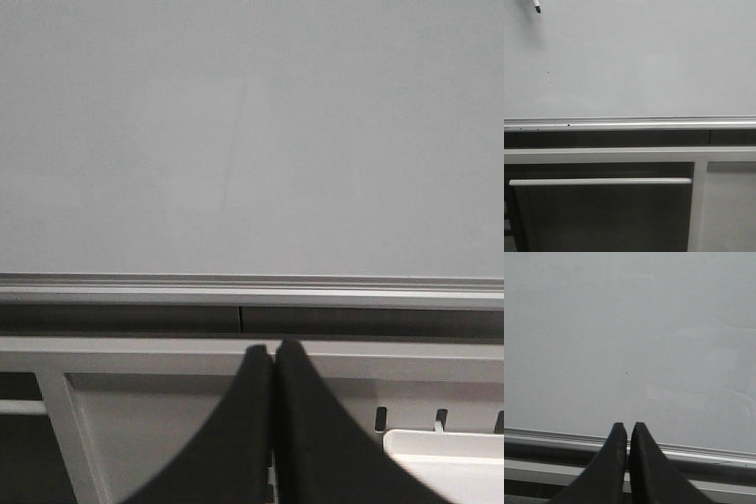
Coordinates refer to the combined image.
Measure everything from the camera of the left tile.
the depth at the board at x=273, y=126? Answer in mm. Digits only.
260
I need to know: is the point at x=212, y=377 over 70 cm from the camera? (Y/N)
N
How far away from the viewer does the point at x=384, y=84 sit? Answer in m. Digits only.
0.25
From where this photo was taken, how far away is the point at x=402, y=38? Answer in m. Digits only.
0.24
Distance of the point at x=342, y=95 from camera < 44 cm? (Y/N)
Y
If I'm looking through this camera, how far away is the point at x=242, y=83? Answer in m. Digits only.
0.25
